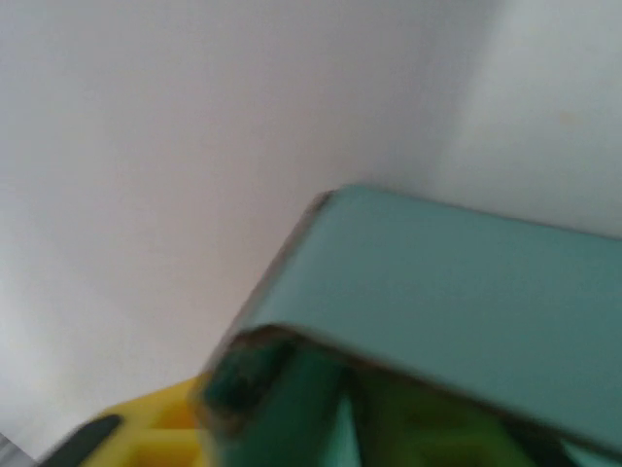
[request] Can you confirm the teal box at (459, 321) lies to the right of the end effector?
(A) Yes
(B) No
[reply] A
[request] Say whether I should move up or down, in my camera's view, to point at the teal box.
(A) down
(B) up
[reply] B
